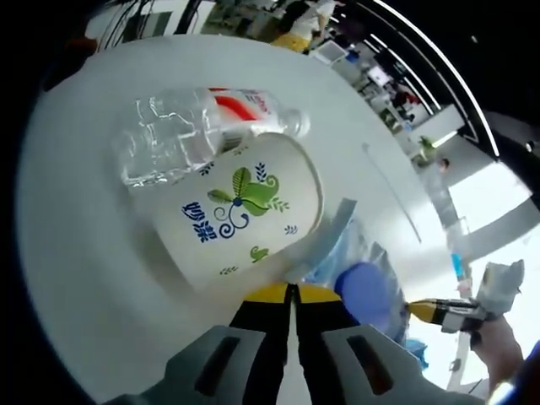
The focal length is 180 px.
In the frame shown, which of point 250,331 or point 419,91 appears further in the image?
point 419,91

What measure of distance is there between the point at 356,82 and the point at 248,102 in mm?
4837

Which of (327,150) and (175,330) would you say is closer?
(175,330)

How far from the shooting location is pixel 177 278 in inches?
3.53

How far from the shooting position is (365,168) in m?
0.310

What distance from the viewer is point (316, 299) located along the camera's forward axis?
9.0 centimetres

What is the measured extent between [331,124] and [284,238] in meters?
0.285

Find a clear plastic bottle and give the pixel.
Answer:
(189,135)

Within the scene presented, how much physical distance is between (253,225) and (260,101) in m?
0.092

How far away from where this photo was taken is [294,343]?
111 mm

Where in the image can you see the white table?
(77,252)

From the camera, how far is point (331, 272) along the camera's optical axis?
0.489ft

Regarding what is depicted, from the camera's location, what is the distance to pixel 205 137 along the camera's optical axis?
90mm

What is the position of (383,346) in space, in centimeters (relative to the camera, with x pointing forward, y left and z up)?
(4.5, -3.6, -5.3)

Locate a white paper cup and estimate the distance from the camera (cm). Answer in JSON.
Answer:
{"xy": [240, 211], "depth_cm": 7.1}

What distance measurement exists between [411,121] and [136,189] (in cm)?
611.7

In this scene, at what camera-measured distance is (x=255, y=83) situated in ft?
0.743

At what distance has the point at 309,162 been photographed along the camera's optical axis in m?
0.094

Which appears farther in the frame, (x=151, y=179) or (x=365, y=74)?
(x=365, y=74)

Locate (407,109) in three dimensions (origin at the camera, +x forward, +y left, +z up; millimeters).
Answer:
(3972, -3657, 3018)
